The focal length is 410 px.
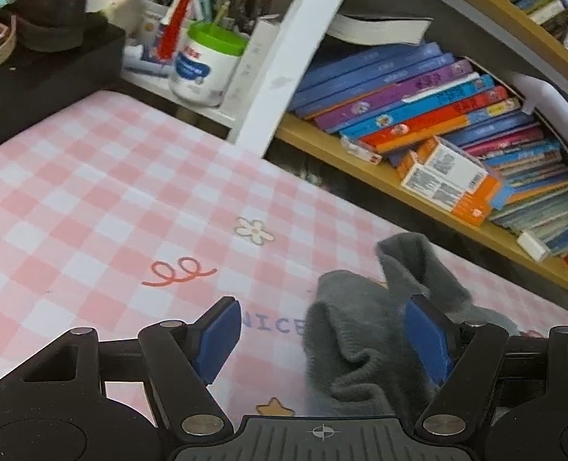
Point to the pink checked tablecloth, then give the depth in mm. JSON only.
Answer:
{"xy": [47, 221], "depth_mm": 273}

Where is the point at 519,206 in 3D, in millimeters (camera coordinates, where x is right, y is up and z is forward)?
(382, 35, 593)

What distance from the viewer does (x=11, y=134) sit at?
12.51 inches

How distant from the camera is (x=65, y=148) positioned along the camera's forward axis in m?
0.347

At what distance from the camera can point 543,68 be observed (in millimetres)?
514

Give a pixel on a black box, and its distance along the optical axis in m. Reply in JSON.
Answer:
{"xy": [20, 83], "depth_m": 0.320}

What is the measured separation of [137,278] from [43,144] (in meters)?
0.175

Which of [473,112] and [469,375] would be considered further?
[473,112]

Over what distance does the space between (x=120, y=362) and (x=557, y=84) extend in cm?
69.7

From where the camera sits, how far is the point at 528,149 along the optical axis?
543 mm

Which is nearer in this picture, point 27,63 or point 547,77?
point 27,63

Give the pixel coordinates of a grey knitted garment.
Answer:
[363,347]

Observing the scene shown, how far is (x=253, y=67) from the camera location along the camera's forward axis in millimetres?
525

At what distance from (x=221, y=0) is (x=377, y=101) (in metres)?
0.288

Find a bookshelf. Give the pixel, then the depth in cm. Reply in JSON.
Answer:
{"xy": [434, 111], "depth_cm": 53.8}

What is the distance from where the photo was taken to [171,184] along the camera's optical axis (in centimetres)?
38.3

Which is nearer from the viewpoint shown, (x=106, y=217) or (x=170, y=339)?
(x=170, y=339)

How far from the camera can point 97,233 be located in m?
0.291

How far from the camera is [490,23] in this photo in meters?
0.493

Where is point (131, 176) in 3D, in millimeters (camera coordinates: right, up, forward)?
(-143, 49, 365)

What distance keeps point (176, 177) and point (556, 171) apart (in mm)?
575
